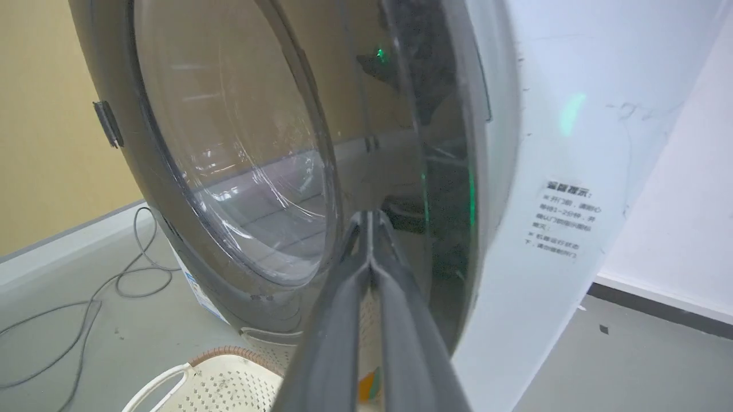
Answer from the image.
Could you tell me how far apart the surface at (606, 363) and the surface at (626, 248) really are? That's roughly 0.254 metres.
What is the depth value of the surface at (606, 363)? The surface at (606, 363) sits about 0.573 metres away.
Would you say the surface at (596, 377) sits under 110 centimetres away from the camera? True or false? True
